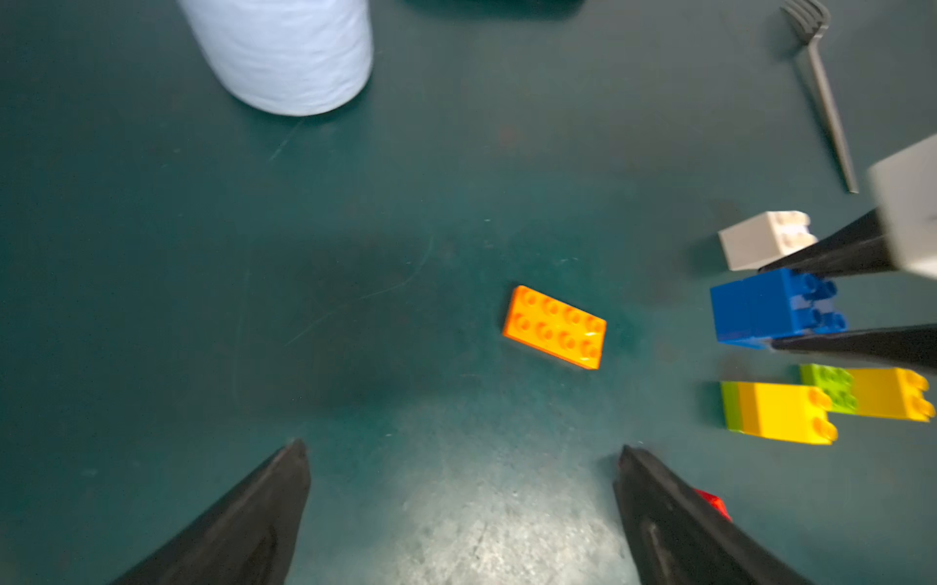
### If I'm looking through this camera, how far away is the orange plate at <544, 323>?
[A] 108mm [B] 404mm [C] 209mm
C

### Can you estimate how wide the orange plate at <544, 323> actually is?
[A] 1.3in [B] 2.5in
A

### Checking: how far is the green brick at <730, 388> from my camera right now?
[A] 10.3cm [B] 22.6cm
B

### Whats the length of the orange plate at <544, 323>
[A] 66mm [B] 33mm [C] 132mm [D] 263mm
A

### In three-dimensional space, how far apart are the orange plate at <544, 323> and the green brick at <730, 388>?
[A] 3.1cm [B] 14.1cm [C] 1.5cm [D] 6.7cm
B

